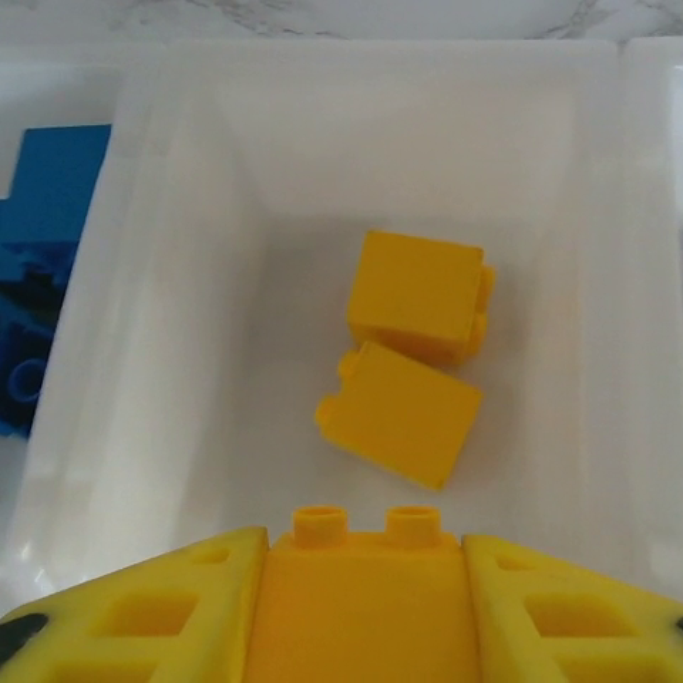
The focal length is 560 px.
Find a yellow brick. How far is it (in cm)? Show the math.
Position in the image: (362, 589)
Edges: (258, 594), (470, 594)
Apparent size = 470 - 258 = 212 px
Real size: about 2.9 cm
Depth = focal length * real size / apparent size = 560 * 2.9 / 212 = 7.7 cm
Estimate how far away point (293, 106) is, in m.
0.16
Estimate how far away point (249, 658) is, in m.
0.07
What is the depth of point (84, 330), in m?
0.13
